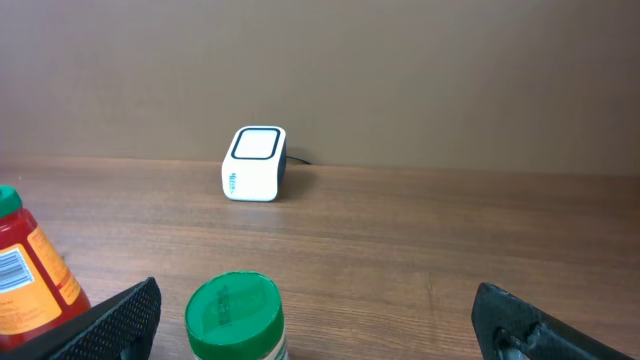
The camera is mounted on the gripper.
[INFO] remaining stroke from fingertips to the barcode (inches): 4.4
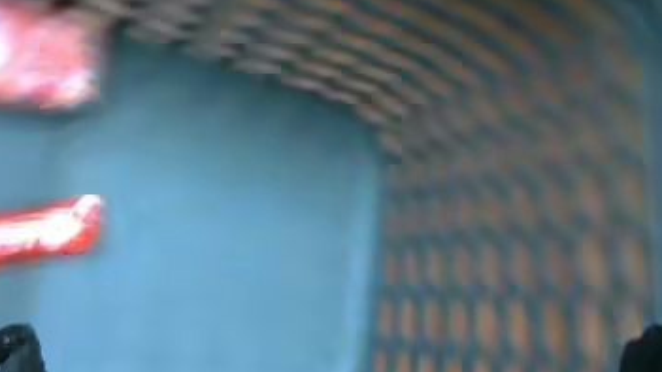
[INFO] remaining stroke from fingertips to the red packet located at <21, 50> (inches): 9.9
